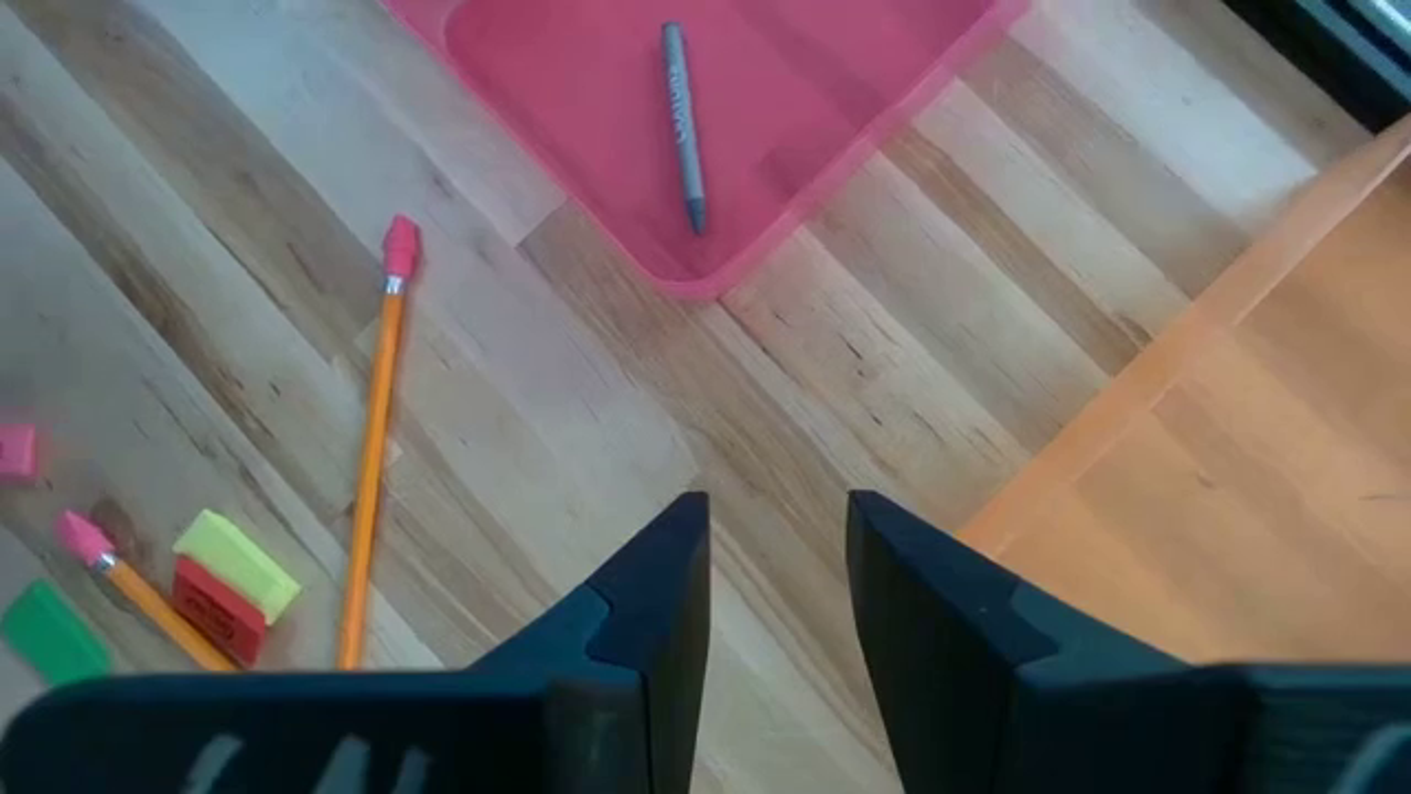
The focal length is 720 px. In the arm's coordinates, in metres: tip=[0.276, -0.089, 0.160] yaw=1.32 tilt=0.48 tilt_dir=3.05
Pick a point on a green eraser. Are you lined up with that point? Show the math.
Green eraser: pixel (47, 631)
Where the gripper would land: (785, 497)
Error right in the image ≈ -0.294 m
Error up in the image ≈ -0.055 m
Image right, in the arm's axes = (cos(yaw), sin(yaw)) = (cos(1.32), sin(1.32)) = (0.248, 0.969)
Image up, in the arm's axes = (-sin(yaw), cos(yaw)) = (-0.969, 0.248)
Move = error right · image right + error up · image up = -0.294 · (0.248, 0.969) + (-0.055) · (-0.969, 0.248) = (-0.020, -0.299) m
Target = tip + move = (0.276, -0.089) + (-0.020, -0.299) = (0.256, -0.388) m
Distance to move = √((-0.020)² + (-0.299)²) = 0.300 m
Lined up (within 0.02 m)? 0.300 ≥ 0.02, so no
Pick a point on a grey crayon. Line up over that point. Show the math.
Grey crayon: pixel (673, 40)
Where the gripper would land: (785, 497)
Error right in the image ≈ -0.044 m
Error up in the image ≈ 0.183 m
Image right, in the arm's axes = (cos(yaw), sin(yaw)) = (cos(1.32), sin(1.32)) = (0.248, 0.969)
Image up, in the arm's axes = (-sin(yaw), cos(yaw)) = (-0.969, 0.248)
Move = error right · image right + error up · image up = -0.044 · (0.248, 0.969) + 0.183 · (-0.969, 0.248) = (-0.188, 0.003) m
Target = tip + move = (0.276, -0.089) + (-0.188, 0.003) = (0.088, -0.086) m
Distance to move = √((-0.188)² + 0.003²) = 0.188 m
Lined up already (within 0.02 m)? 0.188 ≥ 0.02, so no
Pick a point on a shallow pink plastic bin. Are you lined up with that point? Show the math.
Shallow pink plastic bin: pixel (816, 69)
Where the gripper would land: (785, 497)
Error right in the image ≈ 0.014 m
Error up in the image ≈ 0.172 m
Image right, in the arm's axes = (cos(yaw), sin(yaw)) = (cos(1.32), sin(1.32)) = (0.248, 0.969)
Image up, in the arm's axes = (-sin(yaw), cos(yaw)) = (-0.969, 0.248)
Move = error right · image right + error up · image up = 0.014 · (0.248, 0.969) + 0.172 · (-0.969, 0.248) = (-0.163, 0.056) m
Target = tip + move = (0.276, -0.089) + (-0.163, 0.056) = (0.113, -0.033) m
Distance to move = √((-0.163)² + 0.056²) = 0.172 m
Lined up (within 0.02 m)? 0.172 ≥ 0.02, so no
